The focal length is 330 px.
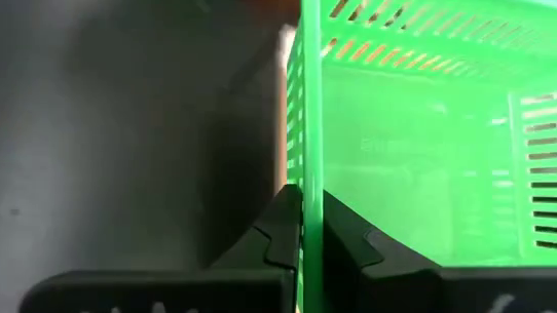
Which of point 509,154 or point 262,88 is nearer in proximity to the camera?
point 509,154

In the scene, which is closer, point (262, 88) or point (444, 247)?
point (444, 247)

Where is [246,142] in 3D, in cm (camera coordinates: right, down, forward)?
(-4.3, -1.9, 43.6)

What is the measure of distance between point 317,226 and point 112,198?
32.5cm

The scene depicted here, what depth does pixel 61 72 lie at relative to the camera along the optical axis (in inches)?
13.86

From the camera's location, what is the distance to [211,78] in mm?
434

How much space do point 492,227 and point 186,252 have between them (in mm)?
293

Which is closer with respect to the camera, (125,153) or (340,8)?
(340,8)

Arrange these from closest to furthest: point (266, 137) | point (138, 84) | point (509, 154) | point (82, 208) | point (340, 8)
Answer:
point (340, 8)
point (509, 154)
point (82, 208)
point (138, 84)
point (266, 137)

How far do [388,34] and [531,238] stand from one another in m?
0.16

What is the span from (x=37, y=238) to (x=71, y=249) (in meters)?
0.03

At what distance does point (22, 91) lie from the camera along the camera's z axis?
331 millimetres

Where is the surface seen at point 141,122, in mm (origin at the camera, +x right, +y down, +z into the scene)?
(-158, -39, 379)

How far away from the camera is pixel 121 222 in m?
0.35

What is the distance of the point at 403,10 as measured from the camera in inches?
6.06

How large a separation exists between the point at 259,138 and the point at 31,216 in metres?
0.26

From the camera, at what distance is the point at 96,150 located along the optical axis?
1.152 ft

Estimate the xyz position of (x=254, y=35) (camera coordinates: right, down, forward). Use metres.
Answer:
(-0.036, -0.179, 0.482)

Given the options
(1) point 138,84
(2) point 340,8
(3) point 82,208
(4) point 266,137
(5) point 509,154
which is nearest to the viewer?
(2) point 340,8

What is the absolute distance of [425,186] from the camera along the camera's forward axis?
0.20 metres

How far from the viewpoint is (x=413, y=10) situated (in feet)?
0.51

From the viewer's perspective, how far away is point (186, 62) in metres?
0.42
